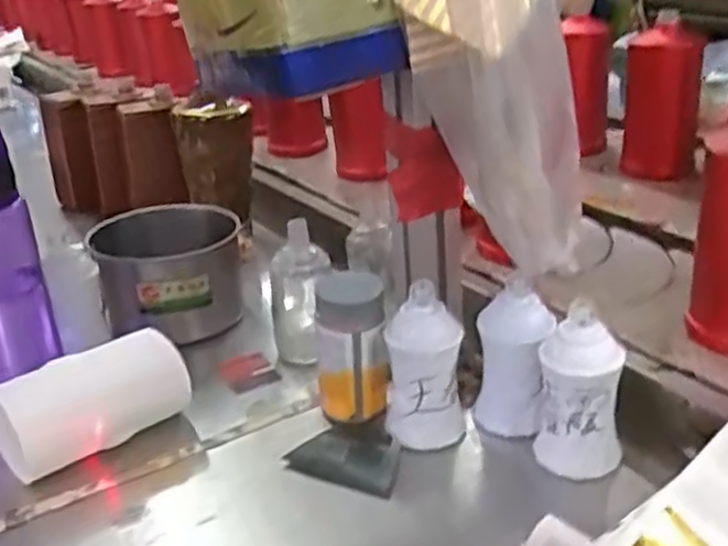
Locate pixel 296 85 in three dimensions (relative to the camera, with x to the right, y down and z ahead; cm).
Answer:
(-4.1, -11.4, 49.6)

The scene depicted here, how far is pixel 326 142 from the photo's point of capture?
1.206 metres

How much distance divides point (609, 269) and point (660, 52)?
1.069ft

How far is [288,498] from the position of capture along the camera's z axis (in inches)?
21.89

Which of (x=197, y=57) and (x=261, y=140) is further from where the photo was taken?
(x=261, y=140)

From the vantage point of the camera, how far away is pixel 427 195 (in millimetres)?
596

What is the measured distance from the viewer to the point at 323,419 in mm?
645

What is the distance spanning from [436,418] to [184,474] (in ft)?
0.605

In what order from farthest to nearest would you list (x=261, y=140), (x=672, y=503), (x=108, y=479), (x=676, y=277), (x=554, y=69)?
(x=261, y=140) > (x=676, y=277) > (x=108, y=479) > (x=554, y=69) > (x=672, y=503)

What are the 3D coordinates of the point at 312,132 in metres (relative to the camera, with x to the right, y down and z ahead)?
(-0.076, -0.206, 1.196)

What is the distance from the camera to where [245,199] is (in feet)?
3.149

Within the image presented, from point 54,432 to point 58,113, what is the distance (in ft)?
1.952

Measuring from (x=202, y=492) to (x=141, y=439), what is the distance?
0.278 feet

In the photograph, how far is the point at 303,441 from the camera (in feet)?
2.000

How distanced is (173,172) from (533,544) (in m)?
0.827

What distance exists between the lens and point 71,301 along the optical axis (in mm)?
710

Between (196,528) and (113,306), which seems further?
(113,306)

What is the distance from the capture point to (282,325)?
0.750 meters

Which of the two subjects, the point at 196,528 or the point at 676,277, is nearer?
the point at 196,528

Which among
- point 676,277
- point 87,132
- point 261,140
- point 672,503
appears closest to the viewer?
point 672,503

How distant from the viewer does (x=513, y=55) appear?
1.582ft

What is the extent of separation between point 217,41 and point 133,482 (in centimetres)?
31.0

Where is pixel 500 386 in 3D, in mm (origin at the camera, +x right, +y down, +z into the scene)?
(101, 84, 597)
